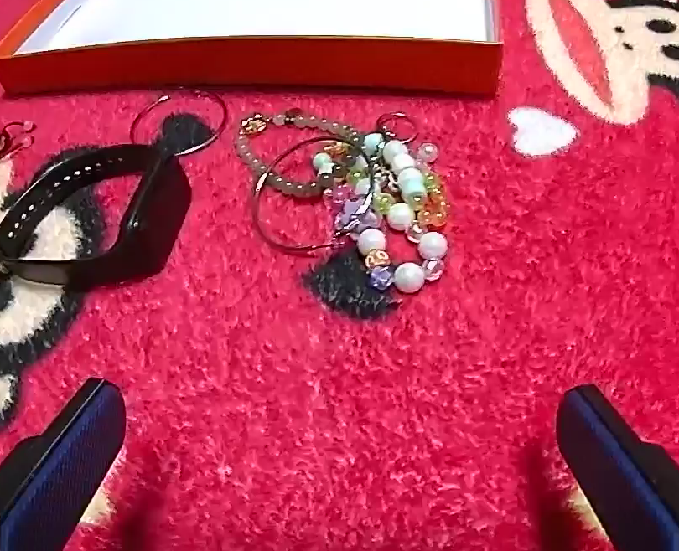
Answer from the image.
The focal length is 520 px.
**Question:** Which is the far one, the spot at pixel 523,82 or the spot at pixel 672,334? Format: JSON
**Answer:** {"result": "spot at pixel 523,82"}

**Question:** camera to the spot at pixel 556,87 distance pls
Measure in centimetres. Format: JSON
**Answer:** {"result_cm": 22.0}

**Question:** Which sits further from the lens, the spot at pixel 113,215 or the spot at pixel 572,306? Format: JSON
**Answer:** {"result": "spot at pixel 113,215"}

